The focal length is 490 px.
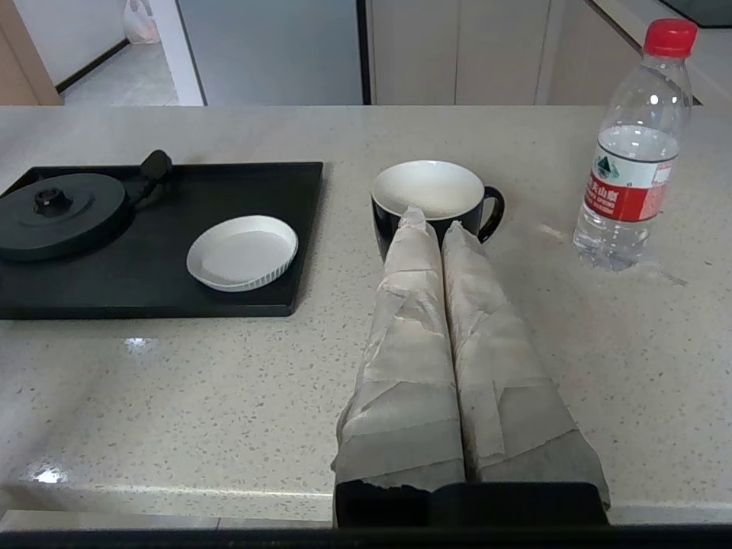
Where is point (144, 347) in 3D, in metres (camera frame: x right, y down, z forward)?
(-0.176, 0.059, 0.409)

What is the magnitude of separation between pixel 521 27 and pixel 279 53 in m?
0.85

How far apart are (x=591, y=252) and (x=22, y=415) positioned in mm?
468

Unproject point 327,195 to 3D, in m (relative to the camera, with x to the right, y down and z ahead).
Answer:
(-0.041, -0.086, 0.550)

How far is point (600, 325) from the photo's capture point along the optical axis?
39.1 cm

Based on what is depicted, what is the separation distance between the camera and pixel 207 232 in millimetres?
482

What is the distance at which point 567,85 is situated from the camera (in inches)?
60.46

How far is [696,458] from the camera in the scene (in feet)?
1.01

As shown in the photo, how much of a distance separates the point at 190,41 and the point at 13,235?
154.0cm

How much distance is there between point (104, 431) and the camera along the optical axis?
356 mm

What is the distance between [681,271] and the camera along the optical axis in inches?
16.88

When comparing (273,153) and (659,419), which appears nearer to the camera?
(659,419)

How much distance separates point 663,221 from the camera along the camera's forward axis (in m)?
0.48

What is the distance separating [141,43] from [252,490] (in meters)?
4.47

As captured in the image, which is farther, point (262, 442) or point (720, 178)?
point (720, 178)

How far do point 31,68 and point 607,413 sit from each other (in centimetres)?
342.4

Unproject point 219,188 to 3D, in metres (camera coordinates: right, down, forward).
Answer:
(-0.163, -0.096, 0.571)

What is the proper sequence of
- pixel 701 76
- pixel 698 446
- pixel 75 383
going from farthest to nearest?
pixel 701 76, pixel 75 383, pixel 698 446

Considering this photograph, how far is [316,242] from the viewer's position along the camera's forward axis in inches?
19.44

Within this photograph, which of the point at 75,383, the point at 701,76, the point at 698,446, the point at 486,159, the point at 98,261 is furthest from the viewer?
the point at 701,76

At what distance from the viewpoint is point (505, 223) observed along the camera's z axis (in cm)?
49.5

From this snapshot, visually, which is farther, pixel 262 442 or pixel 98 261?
pixel 98 261

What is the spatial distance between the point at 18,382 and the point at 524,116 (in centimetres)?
62.7
